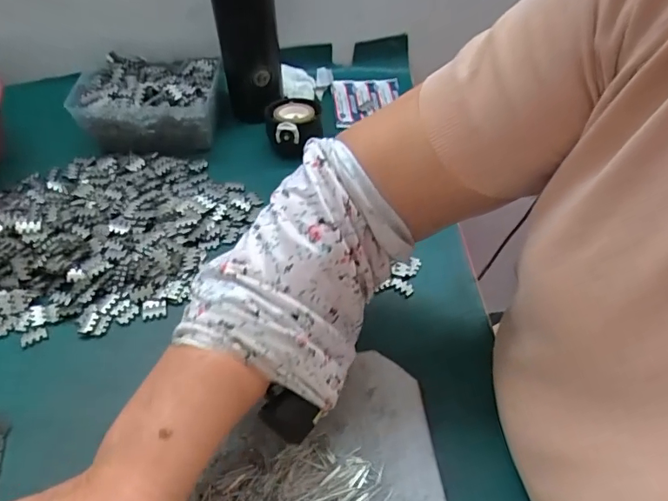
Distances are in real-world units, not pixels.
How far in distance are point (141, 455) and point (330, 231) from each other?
0.154 meters

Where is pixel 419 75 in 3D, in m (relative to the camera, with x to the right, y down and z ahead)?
(0.115, -0.235, 0.668)

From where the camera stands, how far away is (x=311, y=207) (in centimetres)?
29.2

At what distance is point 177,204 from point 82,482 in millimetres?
290

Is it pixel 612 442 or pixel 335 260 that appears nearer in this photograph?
pixel 612 442

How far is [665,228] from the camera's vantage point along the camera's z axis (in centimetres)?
20.0

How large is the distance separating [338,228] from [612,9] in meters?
0.166

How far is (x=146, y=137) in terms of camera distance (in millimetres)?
548

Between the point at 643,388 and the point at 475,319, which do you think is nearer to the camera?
the point at 643,388

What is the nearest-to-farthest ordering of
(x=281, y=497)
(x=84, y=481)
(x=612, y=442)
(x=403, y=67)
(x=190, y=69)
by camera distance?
1. (x=612, y=442)
2. (x=84, y=481)
3. (x=281, y=497)
4. (x=190, y=69)
5. (x=403, y=67)

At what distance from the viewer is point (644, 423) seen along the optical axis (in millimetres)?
214

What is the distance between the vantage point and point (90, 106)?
0.528 m

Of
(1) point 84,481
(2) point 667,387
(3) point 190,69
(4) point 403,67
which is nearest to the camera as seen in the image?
(2) point 667,387

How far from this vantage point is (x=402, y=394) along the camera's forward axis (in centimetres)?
36.8

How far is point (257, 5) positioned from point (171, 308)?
326 mm

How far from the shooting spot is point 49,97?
0.589m

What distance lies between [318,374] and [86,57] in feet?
1.892

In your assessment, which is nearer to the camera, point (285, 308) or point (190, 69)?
point (285, 308)

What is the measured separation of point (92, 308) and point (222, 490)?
198 millimetres

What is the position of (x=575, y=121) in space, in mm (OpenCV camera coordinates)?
(113, -60, 233)

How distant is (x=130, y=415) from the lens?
0.887 feet

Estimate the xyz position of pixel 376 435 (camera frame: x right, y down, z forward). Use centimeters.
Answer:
(3.0, 13.0, 35.1)

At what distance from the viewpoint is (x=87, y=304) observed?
1.410ft
